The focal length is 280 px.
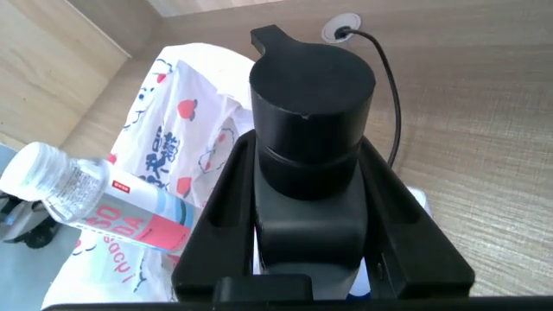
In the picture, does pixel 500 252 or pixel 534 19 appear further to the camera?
pixel 534 19

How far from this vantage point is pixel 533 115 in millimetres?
243

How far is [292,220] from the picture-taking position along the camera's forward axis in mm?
81

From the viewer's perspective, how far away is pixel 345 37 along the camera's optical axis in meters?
0.40

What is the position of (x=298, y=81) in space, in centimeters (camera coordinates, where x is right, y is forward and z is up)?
(0.6, 7.1, 1.8)

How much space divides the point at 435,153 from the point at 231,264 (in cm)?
25.2

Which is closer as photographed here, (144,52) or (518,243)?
(518,243)

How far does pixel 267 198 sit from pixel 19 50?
0.75 metres

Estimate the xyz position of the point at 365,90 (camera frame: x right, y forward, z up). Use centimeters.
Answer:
(2.2, 6.9, 1.5)

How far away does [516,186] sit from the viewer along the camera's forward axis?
0.22 metres

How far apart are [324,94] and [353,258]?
0.05m

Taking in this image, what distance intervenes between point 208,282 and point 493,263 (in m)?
0.23

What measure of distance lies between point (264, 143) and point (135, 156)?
0.30 metres

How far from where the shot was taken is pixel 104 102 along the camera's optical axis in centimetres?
66.3

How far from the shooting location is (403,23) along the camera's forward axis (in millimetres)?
372

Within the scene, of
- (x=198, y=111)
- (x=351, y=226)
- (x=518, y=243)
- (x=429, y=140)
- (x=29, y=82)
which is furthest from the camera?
(x=29, y=82)

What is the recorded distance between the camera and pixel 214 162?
1.253 feet

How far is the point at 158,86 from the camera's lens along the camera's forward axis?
33.9 centimetres

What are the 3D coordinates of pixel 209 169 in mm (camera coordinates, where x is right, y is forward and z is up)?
(-89, 380, -23)

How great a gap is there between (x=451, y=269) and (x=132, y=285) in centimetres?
35.8

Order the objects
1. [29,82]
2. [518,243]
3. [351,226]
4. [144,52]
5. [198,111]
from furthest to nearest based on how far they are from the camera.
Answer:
[144,52] > [29,82] > [198,111] > [518,243] > [351,226]

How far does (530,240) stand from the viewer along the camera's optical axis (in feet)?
0.65
